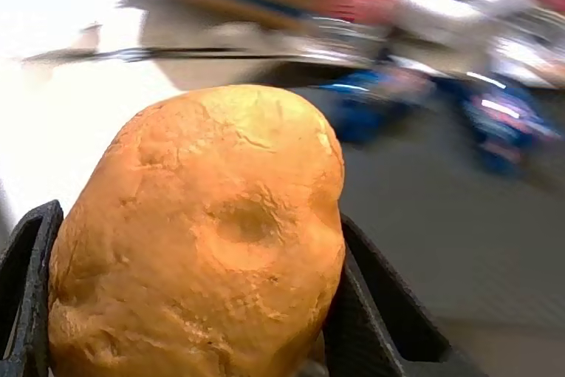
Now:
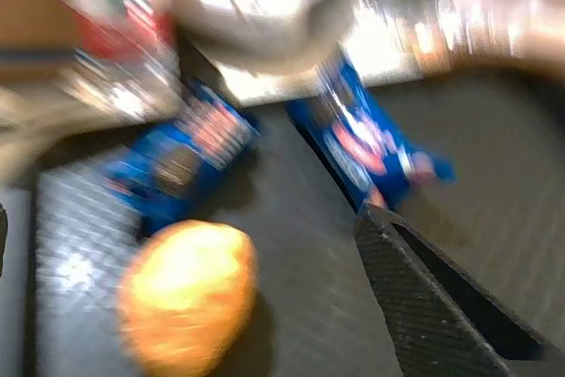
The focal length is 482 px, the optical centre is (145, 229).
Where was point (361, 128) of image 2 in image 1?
[506, 104]
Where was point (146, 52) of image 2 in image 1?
[358, 19]
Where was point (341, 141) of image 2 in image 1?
[489, 111]
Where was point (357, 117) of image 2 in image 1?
[505, 98]
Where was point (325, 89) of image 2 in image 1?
[483, 76]
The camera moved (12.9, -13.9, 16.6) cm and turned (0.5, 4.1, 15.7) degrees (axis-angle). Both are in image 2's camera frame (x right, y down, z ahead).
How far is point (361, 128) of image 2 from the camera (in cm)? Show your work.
Same point in image 1: (506, 104)
Lens distortion: small
Without the rotation = (506, 104) rotated by (-0.5, -4.1, -15.7) degrees = (411, 30)
Parallax in y = 30 - 128 = -98 px
Pixels from centre = 30 - 229 = -199 px
Depth = (focal length * move down - pixels from centre * move ahead) / parallax = (482 * (-13.9) - (-199) * 16.6) / (-98) = (-6699.8 - (-3303.4)) / (-98) = -3396.4 / (-98) = 34.7 cm
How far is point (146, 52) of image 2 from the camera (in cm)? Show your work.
Same point in image 1: (358, 19)
Lens distortion: small
Without the rotation = (358, 19) rotated by (-0.5, -4.1, -15.7) degrees = (256, -15)
Parallax in x = 256 - 146 = 110 px
Pixels from centre = 256 - 145 = 111 px
Depth = (focal length * move right - pixels from centre * move ahead) / parallax = (482 * 12.9 - 111 * 16.6) / 110 = (6217.8 - 1842.6) / 110 = 4375.2 / 110 = 39.8 cm
